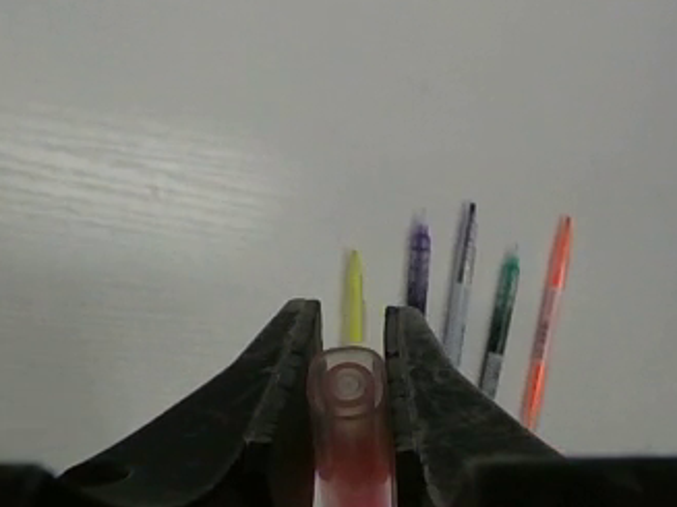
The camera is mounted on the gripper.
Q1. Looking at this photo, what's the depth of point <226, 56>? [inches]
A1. Approx. 13.8 in

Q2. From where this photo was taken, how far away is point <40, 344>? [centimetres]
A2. Approx. 31.2 cm

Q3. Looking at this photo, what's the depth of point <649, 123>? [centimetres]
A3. Approx. 55.1 cm

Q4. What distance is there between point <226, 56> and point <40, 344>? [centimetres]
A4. Approx. 14.0 cm

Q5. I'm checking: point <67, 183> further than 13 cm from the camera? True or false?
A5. True

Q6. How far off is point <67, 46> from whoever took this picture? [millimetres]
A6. Approx. 308 mm

